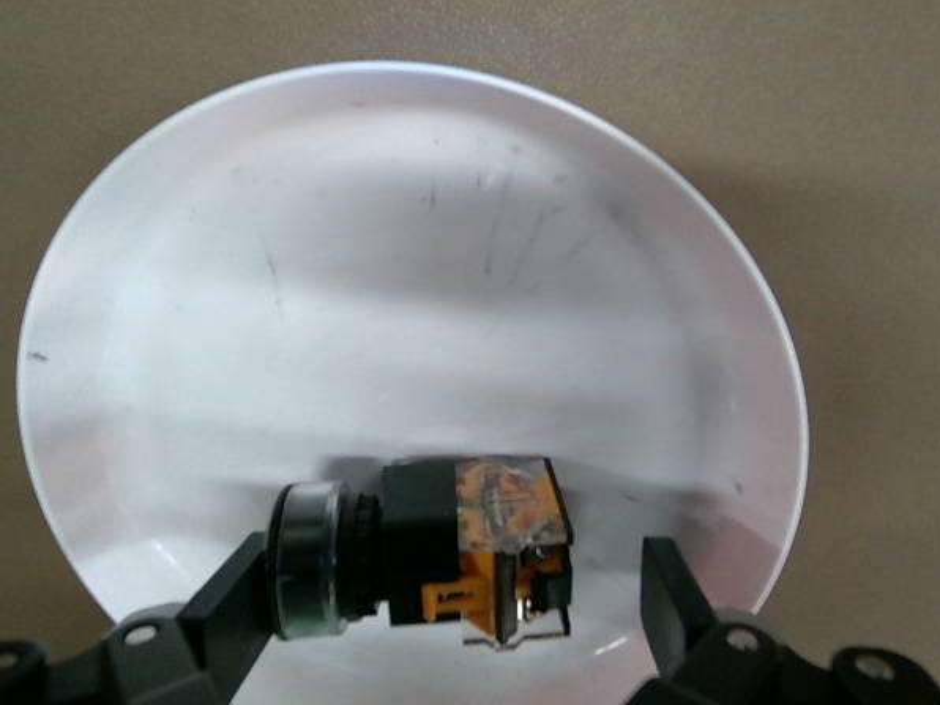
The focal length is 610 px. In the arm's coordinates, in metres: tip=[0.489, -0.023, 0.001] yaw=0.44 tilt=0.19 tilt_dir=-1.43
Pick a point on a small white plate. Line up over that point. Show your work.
Small white plate: at (349, 267)
Going straight down, the gripper lands at: (468, 551)
Gap right in the image ≈ -0.027 m
Gap up in the image ≈ 0.077 m
Image right, in the arm's axes = (cos(yaw), sin(yaw)) = (cos(0.44), sin(0.44)) = (0.905, 0.426)
Image up, in the arm's axes = (-sin(yaw), cos(yaw)) = (-0.426, 0.905)
Move = gap right · image right + gap up · image up = -0.027 · (0.905, 0.426) + 0.077 · (-0.426, 0.905) = (-0.057, 0.058) m
Target = tip + move = (0.489, -0.023) + (-0.057, 0.058) = (0.432, 0.035) m
Length of the move = √((-0.057)² + 0.058²) = 0.081 m
Lined up to begin with (within 0.02 m)? 0.081 ≥ 0.02, so no
